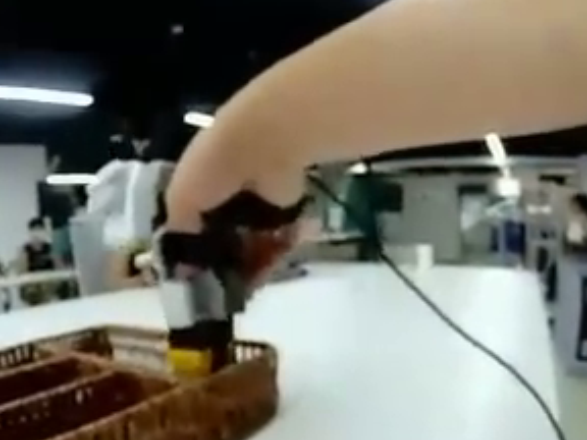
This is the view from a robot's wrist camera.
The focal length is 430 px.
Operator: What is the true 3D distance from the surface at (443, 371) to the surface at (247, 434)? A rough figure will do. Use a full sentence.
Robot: A string stretched from the surface at (443, 371) to the surface at (247, 434) would measure 22 cm.
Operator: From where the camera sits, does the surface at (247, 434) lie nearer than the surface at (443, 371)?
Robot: Yes
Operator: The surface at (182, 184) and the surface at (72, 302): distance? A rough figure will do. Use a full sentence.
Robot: The Euclidean distance from the surface at (182, 184) to the surface at (72, 302) measures 96 cm.
